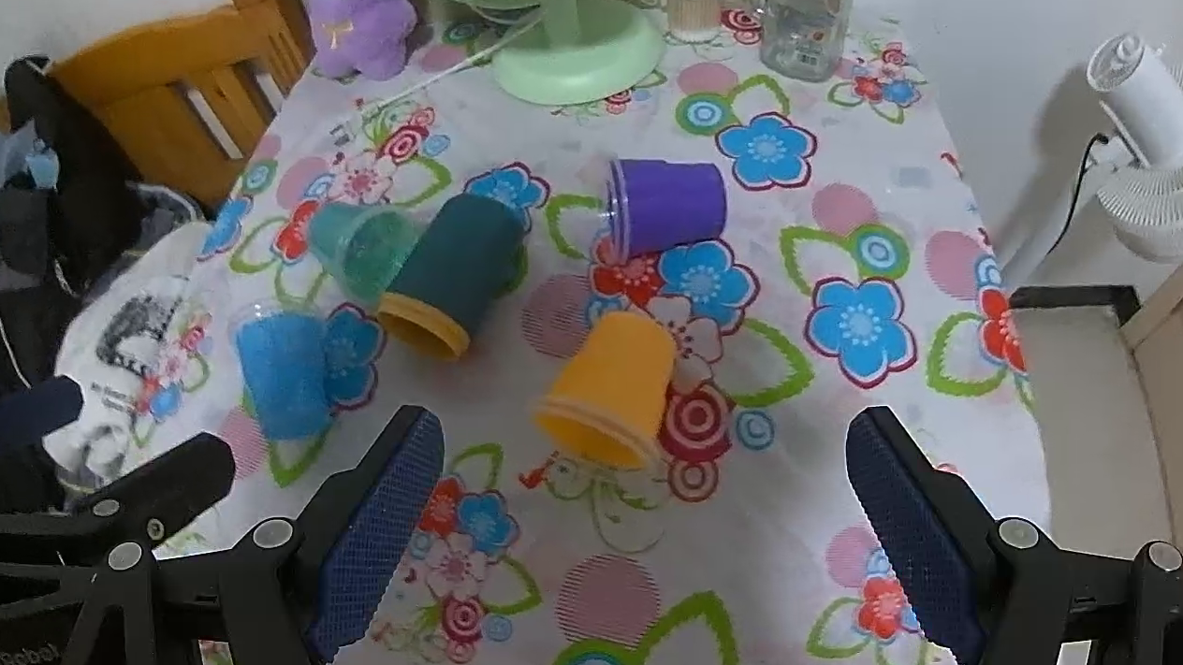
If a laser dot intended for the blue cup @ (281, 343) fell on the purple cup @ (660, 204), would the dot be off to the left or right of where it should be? Right
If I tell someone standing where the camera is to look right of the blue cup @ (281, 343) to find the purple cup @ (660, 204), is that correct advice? Yes
